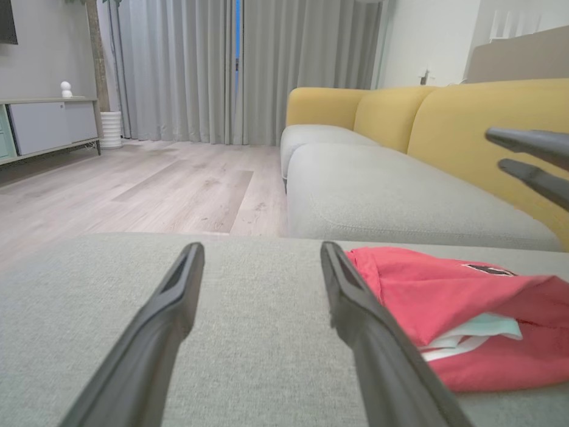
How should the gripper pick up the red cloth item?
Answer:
Pinch a raised fold and lift gently.
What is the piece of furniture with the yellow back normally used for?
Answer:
Sitting or lounging on.
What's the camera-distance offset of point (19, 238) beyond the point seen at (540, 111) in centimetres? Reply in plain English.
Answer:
About 27 centimeters further away.
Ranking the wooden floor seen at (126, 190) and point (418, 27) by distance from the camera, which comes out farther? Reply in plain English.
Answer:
Point (418, 27), it's more distant.
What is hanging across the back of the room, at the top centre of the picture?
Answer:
It is a set of long grey curtains.
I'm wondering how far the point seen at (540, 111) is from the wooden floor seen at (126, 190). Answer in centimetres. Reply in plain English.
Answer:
I'd say 187 centimeters.
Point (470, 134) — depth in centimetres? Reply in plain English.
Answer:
It's 109 centimeters away.
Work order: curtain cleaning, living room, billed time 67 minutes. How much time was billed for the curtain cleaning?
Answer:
67 minutes.
